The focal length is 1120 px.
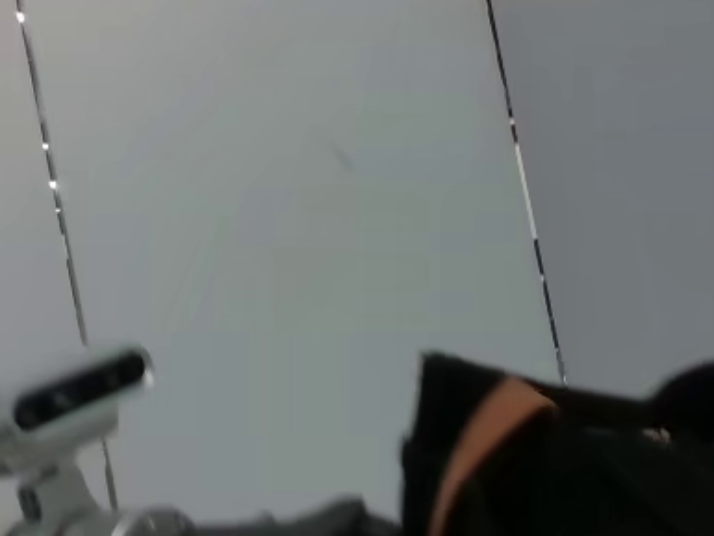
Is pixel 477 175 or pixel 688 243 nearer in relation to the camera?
pixel 688 243

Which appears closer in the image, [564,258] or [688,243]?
[688,243]

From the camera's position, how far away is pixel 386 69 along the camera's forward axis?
3.178 feet

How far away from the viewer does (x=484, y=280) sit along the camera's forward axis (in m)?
0.98

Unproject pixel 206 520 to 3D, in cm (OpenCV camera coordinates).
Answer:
(-11.7, 19.6, 86.8)

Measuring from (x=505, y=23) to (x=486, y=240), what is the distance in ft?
0.63

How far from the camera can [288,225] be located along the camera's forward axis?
92.0cm

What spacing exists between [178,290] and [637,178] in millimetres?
364

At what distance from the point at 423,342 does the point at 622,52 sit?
0.28 metres

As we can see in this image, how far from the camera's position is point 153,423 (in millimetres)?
864

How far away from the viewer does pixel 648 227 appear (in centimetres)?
85.3

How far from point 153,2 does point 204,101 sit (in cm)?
8.6

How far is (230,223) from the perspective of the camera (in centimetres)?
90.3

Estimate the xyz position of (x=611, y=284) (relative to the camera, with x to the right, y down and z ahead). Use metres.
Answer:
(0.204, 0.013, 0.902)

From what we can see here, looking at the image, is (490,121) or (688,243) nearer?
(688,243)

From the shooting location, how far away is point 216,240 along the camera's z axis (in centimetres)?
89.6

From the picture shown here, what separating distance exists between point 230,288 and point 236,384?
77 mm

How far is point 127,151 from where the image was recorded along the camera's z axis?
2.881ft

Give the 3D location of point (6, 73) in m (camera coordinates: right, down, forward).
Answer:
(-0.261, -0.145, 0.851)

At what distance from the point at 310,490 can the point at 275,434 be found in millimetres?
55

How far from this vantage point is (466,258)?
97.4 centimetres
